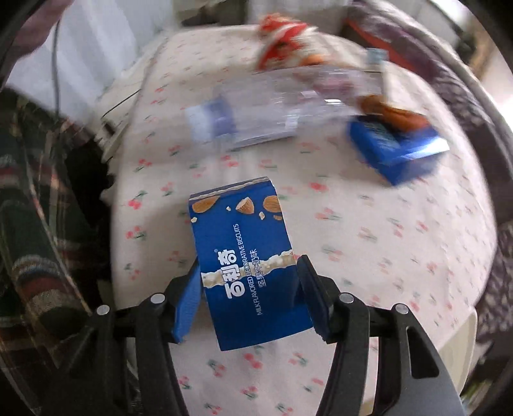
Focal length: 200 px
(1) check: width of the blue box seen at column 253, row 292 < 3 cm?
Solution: no
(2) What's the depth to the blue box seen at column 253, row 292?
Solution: 9.8 cm
